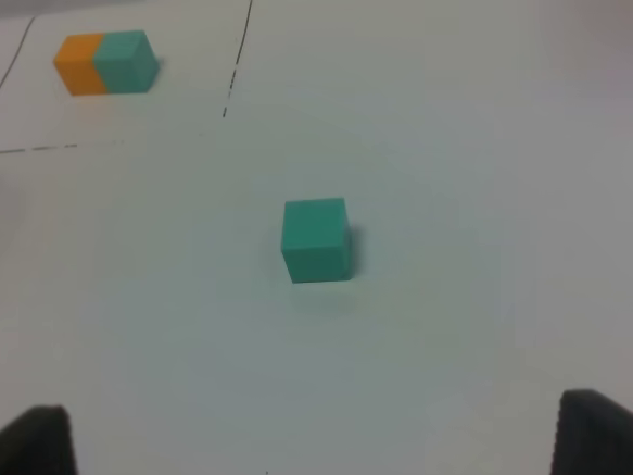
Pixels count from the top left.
> How far forward is the teal cube, measured from the fingertips along where the gripper points?
a. 39.8 cm b. 28.2 cm c. 79.3 cm d. 56.2 cm
b.
> Sideways, where's the teal cube compared to the fingertips?
1.8 cm right
